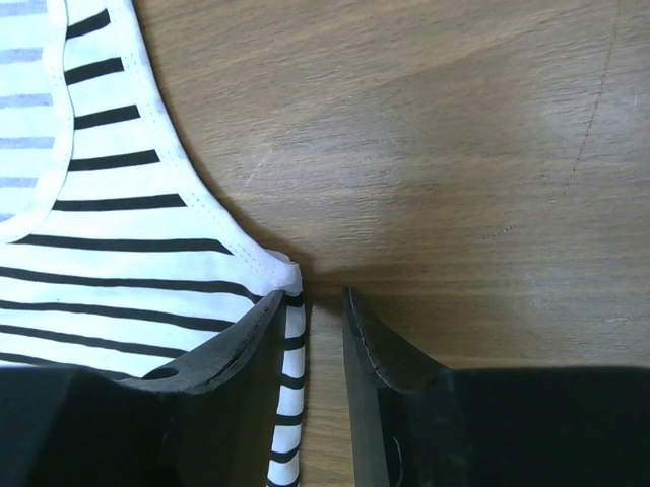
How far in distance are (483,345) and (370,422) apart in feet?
0.310

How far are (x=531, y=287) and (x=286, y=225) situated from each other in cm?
8.6

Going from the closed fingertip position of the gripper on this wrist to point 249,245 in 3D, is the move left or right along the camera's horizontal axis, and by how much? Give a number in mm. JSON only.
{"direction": "left", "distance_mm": 24}

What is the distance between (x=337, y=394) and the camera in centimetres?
16.2

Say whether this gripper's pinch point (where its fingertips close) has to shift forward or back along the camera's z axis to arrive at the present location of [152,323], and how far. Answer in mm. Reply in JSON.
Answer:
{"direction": "forward", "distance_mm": 29}

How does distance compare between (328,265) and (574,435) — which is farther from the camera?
(328,265)

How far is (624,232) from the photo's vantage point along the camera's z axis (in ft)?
0.379

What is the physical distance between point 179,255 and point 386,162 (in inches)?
3.60

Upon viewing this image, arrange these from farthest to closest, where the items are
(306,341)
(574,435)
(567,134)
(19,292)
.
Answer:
(19,292) → (306,341) → (567,134) → (574,435)

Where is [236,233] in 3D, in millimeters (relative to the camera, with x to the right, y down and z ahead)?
(-35, -5, 154)

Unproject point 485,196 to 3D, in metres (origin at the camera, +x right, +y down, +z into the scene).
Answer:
(0.050, -0.016, 0.125)

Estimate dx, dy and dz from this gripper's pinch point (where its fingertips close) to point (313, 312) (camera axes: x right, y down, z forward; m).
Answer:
(0.000, 0.007, 0.007)

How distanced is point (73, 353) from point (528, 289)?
207 mm

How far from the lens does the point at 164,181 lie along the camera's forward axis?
158 millimetres

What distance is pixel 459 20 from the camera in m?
0.115

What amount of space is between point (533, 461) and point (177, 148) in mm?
154

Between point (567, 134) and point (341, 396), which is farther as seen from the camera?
point (341, 396)

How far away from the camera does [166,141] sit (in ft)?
0.506

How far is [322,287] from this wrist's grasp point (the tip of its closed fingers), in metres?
0.006

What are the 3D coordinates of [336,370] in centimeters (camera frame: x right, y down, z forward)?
(0.4, 4.9, 15.9)

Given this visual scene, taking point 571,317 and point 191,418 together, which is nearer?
point 191,418

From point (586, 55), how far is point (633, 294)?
0.071 m

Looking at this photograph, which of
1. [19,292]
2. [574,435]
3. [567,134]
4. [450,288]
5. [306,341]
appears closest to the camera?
[574,435]

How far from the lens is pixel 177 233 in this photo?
16.1cm

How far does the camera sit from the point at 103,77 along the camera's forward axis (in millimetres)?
154

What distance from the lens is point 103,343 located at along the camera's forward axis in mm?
190

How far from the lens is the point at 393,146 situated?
130 millimetres
